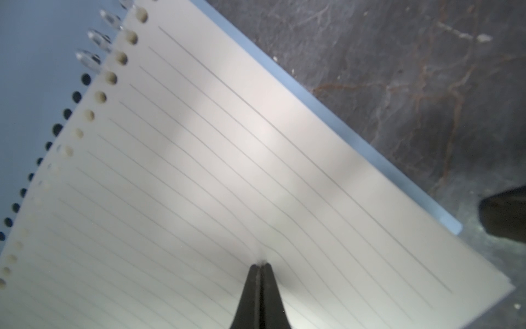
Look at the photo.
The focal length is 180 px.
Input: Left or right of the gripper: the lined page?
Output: left
